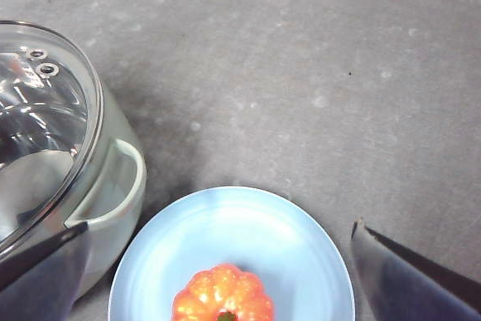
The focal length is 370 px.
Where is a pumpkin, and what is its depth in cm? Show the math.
Location: (221, 297)
Endpoints: (172, 314), (273, 307)
Span in the image = √((273 − 172)² + (314 − 307)²) = 101 px
Real span ≈ 7.5 cm
Distance from the camera = focal length × real span / span in the image = 370 × 7.5 / 101 = 27.5 cm
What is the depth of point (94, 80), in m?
0.292
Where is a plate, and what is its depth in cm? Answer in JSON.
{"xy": [224, 227], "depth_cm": 35.9}
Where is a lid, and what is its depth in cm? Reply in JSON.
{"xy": [18, 127], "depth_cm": 37.9}
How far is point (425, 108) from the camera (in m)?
0.410
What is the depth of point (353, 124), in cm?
40.8
